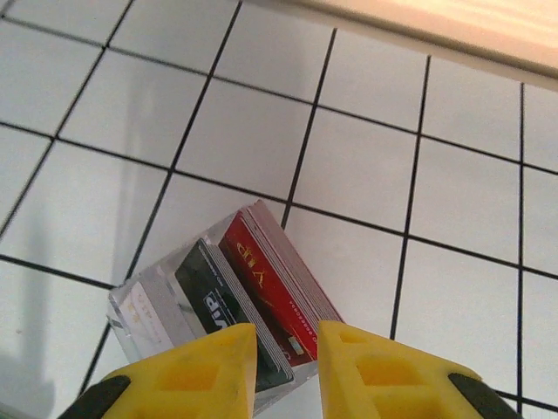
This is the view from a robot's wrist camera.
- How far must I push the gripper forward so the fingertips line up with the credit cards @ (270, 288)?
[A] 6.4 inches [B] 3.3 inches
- [B] 3.3 inches
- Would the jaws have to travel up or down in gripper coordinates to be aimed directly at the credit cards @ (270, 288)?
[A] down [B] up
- [A] down
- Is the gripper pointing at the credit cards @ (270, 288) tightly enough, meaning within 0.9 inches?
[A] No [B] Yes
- [A] No
